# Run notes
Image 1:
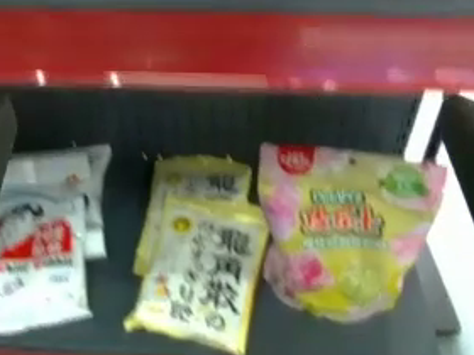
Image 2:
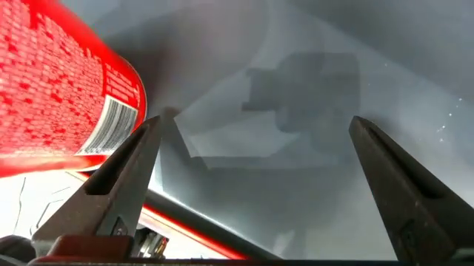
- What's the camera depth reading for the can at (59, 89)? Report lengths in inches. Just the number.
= 3.0
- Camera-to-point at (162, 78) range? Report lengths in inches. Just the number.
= 5.5
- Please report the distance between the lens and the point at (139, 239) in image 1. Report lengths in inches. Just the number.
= 27.9
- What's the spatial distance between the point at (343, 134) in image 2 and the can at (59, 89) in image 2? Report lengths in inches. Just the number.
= 5.5
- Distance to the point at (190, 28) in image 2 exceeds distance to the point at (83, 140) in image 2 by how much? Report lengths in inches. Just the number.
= 2.0
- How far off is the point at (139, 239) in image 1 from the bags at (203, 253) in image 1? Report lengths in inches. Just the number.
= 3.6
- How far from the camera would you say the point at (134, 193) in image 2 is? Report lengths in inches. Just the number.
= 3.6
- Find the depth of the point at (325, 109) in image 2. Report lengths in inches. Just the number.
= 5.8
